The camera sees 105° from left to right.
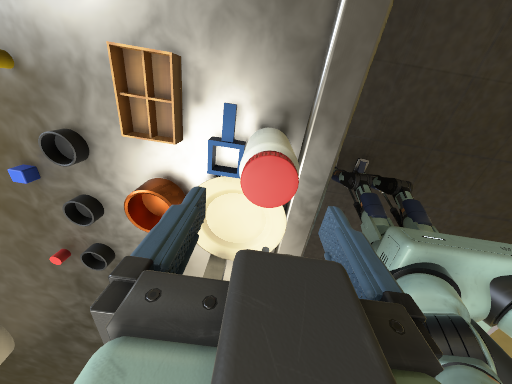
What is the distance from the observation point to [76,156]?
355 millimetres

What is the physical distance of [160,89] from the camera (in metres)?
0.320

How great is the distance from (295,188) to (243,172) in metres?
0.064

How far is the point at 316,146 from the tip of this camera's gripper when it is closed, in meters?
0.226

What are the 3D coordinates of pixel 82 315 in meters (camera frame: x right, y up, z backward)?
(-0.569, -0.405, -0.642)

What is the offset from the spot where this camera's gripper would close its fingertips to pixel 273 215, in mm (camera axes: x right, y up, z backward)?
(29, -33, -251)

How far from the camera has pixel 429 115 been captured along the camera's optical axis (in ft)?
3.789

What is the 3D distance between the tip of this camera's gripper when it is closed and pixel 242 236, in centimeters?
30.9

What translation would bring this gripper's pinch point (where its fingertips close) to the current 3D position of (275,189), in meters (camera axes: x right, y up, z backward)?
(0.016, 0.019, -0.074)

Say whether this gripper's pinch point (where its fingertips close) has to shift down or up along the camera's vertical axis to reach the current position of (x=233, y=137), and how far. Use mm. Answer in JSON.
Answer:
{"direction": "up", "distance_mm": 109}

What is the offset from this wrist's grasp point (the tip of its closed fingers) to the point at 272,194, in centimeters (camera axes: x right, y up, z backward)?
(1.3, 1.3, -7.7)

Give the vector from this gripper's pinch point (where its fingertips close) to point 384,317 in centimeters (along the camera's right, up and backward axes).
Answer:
(3.6, -2.7, 9.1)

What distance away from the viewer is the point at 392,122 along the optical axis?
1.182 metres

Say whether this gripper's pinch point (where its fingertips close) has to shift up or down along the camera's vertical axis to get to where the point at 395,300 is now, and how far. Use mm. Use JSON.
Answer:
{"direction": "down", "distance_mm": 30}

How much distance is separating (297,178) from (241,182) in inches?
2.55

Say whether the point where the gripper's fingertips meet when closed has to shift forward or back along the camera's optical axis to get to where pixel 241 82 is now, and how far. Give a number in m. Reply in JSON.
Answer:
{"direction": "forward", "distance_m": 0.158}

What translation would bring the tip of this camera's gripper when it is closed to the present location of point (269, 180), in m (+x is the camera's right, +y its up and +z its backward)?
(0.008, 0.029, -0.069)

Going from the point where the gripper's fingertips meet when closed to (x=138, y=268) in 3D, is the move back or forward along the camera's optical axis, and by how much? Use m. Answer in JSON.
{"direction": "back", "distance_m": 0.080}

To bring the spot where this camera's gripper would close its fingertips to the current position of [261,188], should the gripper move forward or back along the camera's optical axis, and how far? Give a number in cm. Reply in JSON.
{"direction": "forward", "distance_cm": 7.4}

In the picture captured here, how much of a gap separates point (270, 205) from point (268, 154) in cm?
6.4
